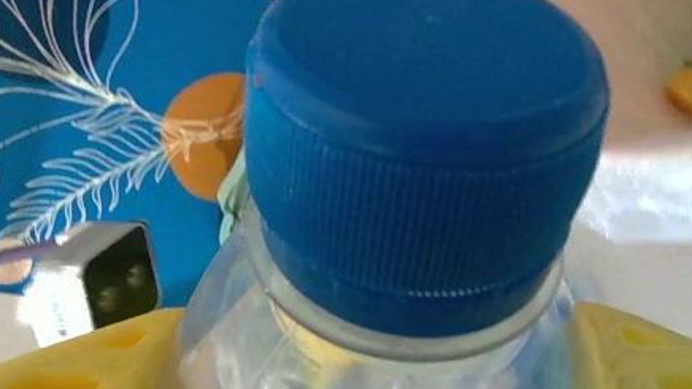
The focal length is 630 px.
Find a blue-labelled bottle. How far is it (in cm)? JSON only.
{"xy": [375, 353], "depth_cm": 6.7}
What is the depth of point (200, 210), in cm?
76.1
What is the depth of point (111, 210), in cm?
71.5
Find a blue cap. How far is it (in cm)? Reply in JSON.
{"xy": [427, 102], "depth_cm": 6.1}
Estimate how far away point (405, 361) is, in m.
0.067
